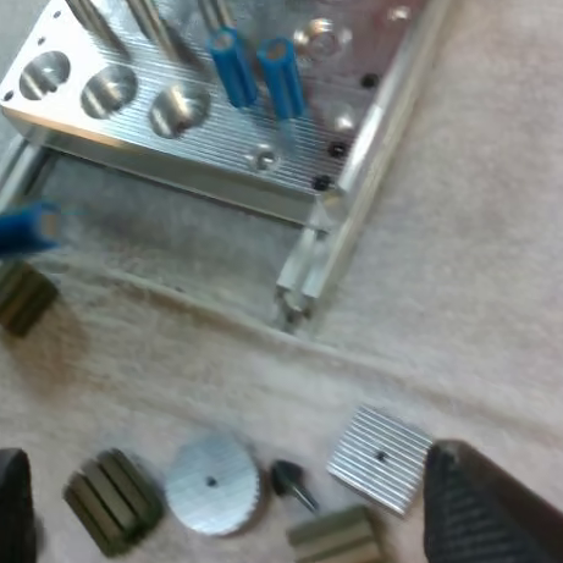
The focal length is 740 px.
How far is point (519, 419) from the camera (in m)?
0.382
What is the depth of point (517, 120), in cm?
44.5
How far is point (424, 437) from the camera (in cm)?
36.8
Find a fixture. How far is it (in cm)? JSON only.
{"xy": [191, 126], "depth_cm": 44.4}
